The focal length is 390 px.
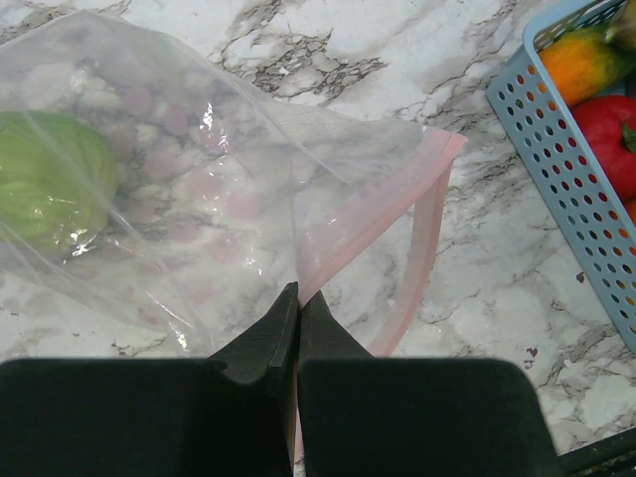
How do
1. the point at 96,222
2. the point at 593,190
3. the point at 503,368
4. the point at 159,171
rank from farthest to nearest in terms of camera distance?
the point at 159,171 > the point at 96,222 > the point at 593,190 > the point at 503,368

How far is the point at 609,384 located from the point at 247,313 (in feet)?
1.066

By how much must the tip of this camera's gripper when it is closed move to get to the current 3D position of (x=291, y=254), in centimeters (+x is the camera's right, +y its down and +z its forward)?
(-1.9, -0.9, 18.6)

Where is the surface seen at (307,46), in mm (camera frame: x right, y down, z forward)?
(-12, -175, 344)

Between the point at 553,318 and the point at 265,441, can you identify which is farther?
the point at 553,318

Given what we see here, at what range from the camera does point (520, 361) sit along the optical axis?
0.339 meters

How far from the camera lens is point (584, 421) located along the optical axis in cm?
33.9

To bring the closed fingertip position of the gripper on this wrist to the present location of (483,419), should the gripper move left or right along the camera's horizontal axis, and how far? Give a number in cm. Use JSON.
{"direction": "right", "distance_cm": 1.9}

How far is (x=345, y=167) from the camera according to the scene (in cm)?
33.6

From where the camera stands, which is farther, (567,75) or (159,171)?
(159,171)

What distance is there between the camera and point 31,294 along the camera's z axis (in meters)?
0.327

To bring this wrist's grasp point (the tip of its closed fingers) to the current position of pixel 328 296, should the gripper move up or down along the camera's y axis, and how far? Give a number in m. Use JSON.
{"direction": "down", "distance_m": 0.027}

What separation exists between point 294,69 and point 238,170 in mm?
103

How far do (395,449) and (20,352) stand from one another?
1.317ft

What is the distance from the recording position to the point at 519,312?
1.118ft

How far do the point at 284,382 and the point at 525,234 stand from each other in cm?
35.6

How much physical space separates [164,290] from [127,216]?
2.82 inches

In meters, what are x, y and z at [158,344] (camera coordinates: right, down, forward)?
(-0.138, 0.086, 0.329)

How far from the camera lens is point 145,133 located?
336 millimetres

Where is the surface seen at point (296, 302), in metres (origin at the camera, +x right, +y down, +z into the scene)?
(-0.008, 0.019, 0.122)

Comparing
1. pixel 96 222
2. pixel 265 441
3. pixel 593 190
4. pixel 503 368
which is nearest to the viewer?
pixel 503 368

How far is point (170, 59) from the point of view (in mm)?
339

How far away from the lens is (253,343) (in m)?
0.088

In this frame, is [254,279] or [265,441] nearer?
[265,441]

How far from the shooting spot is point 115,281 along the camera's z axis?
330 millimetres

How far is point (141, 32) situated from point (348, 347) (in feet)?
1.205

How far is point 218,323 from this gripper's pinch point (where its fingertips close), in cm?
20.6
